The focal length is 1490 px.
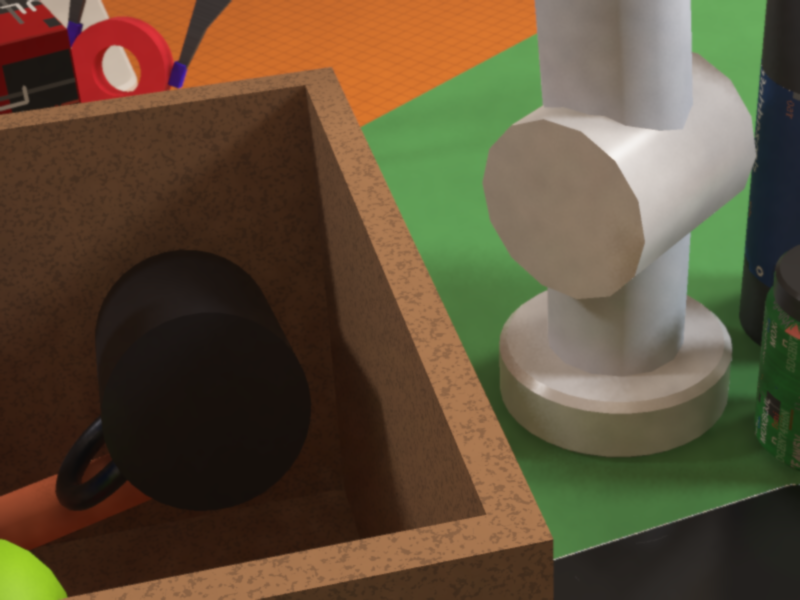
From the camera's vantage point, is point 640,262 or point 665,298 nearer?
point 640,262

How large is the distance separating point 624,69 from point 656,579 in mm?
226

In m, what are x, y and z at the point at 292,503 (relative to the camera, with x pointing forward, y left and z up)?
(0.723, 0.052, -0.099)

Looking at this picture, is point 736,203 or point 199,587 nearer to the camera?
point 199,587

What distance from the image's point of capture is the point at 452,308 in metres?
0.86

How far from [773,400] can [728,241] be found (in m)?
0.21

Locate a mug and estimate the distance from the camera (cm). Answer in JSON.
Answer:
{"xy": [189, 389], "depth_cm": 53.8}

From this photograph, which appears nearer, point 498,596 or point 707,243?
point 498,596

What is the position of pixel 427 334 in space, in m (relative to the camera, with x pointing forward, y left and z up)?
(0.457, -0.008, -0.011)

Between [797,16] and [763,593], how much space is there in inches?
10.64

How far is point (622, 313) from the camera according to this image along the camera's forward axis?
0.72 m

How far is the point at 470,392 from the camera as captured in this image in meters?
0.43

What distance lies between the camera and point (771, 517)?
68.9 centimetres

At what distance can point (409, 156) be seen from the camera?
102.0cm

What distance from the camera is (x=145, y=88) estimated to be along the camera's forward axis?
0.94 metres

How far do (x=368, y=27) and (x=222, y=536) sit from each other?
2.73 metres

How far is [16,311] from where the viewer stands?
636mm

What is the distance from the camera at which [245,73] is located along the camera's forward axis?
3168 millimetres
